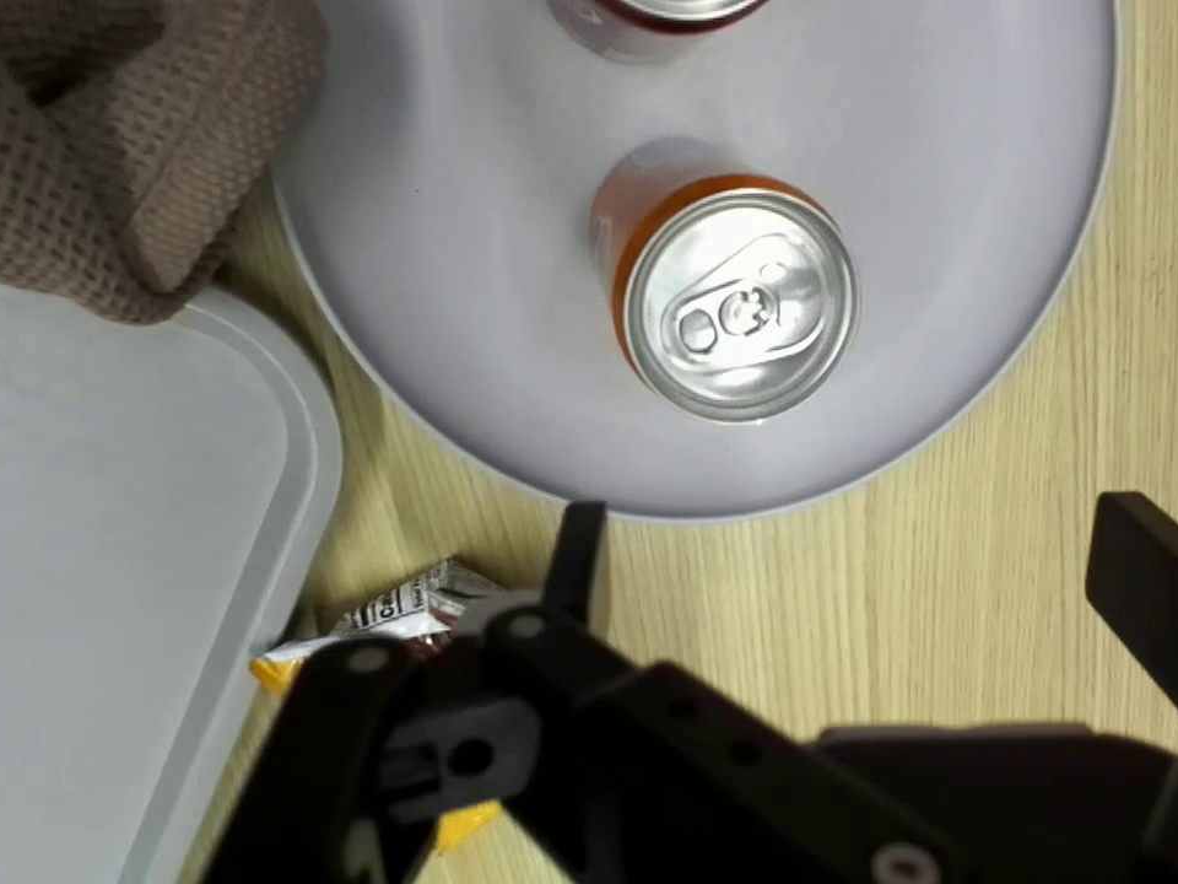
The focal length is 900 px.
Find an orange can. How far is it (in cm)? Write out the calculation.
Pixel: (719, 249)
Edge pixels: (660, 394), (770, 177)
Apparent span = sqrt((770 - 660)**2 + (394 - 177)**2) = 243 px
True span ~ 5.4 cm
Distance = focal length * true span / apparent span = 900 * 5.4 / 243 = 20.0 cm
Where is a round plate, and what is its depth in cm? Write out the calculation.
Pixel: (927, 108)
Edge pixels: (300, 259), (1070, 259)
Apparent span = 1070 - 300 = 770 px
True span ~ 25.3 cm
Distance = focal length * true span / apparent span = 900 * 25.3 / 770 = 29.6 cm
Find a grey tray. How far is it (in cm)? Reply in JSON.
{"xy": [114, 456], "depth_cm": 29.0}
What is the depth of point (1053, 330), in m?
0.334
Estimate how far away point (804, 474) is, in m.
0.329
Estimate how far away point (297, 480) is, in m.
0.294
